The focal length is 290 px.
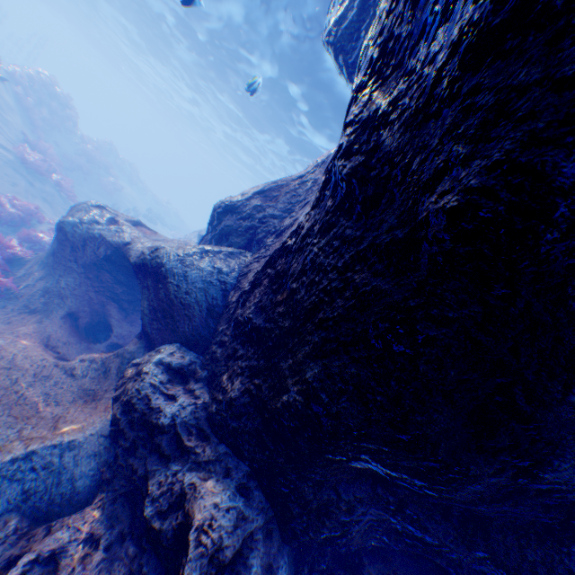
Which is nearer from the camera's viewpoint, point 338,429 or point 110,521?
point 338,429

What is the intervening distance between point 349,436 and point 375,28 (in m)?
2.88

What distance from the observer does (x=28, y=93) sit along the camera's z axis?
18.2 metres

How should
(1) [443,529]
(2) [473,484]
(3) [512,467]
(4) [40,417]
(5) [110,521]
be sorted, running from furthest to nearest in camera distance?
(4) [40,417] → (5) [110,521] → (1) [443,529] → (2) [473,484] → (3) [512,467]

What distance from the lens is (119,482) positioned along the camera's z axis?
3023 mm

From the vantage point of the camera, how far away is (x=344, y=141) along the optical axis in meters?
2.07

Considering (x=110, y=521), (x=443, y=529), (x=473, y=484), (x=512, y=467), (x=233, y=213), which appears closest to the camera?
(x=512, y=467)

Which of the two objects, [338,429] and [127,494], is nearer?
[338,429]

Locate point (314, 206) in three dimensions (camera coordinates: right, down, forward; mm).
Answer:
(242, -719, 2543)

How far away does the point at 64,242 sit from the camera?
6.92 m

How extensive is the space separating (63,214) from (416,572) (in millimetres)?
17500

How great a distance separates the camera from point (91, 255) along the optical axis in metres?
6.74

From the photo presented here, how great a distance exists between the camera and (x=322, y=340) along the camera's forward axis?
6.89 feet

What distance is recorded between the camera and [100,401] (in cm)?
431

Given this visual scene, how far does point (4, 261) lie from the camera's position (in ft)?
24.6

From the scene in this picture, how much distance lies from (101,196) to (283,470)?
2591cm

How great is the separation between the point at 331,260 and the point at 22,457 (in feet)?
12.3

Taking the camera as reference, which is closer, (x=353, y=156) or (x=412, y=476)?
(x=353, y=156)

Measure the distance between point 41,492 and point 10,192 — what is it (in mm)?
13636

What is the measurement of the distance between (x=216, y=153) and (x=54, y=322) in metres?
52.3

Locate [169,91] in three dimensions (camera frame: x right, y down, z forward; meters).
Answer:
(-15.11, -25.11, 36.78)

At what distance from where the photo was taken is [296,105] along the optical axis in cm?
1766

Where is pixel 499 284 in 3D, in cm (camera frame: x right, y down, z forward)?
(94, -1, 128)
